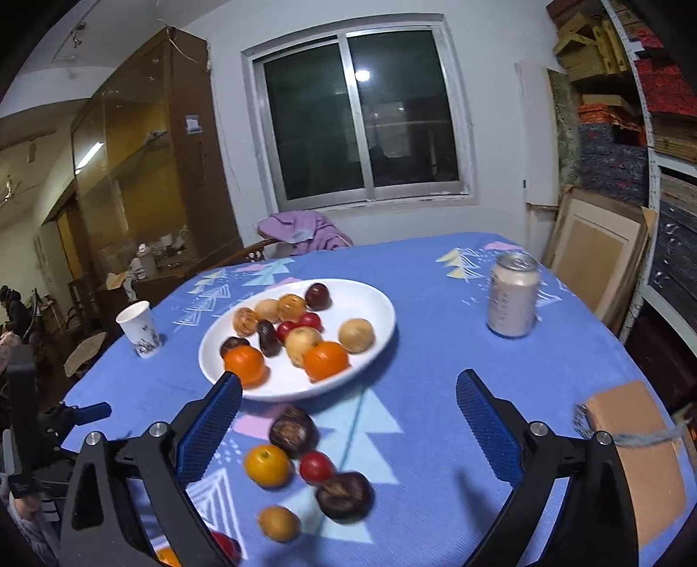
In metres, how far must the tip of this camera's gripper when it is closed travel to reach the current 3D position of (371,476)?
0.115

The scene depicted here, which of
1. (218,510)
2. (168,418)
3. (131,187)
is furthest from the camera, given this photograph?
(131,187)

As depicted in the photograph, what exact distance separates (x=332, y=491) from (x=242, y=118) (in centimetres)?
165.9

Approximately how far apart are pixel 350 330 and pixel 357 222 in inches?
47.82

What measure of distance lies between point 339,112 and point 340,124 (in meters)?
0.074

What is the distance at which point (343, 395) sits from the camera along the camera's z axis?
261mm

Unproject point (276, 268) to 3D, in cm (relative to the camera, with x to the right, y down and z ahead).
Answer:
(-17.4, -6.9, 61.7)

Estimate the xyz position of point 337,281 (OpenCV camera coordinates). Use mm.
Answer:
(-21, -25, 429)

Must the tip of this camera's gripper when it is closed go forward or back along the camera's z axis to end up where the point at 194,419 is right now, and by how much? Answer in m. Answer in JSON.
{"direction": "back", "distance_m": 0.060}

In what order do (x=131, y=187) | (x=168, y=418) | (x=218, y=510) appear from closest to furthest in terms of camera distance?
(x=218, y=510), (x=168, y=418), (x=131, y=187)

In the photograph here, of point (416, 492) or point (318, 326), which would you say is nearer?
point (416, 492)

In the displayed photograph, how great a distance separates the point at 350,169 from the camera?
141.4 cm

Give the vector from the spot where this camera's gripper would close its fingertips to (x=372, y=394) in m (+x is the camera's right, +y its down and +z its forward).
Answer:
(0.021, 0.060, 0.128)

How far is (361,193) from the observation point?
145.4 cm

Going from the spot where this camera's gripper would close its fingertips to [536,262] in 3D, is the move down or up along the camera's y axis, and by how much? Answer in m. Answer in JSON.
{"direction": "up", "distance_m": 0.078}

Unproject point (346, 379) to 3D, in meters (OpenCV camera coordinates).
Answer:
(-0.003, 0.076, 0.243)

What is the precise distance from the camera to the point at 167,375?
1.056ft

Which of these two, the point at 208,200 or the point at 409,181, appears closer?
the point at 208,200

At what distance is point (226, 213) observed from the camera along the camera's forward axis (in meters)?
1.389

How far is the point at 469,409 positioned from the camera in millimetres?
94

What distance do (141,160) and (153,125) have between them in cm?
21.5

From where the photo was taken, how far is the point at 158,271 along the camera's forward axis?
3.863 feet

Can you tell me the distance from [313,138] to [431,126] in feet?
2.225

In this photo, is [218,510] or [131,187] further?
[131,187]

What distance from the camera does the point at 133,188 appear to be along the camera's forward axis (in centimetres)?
106.2

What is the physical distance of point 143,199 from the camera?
1.096m

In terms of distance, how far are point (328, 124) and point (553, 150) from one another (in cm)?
128.1
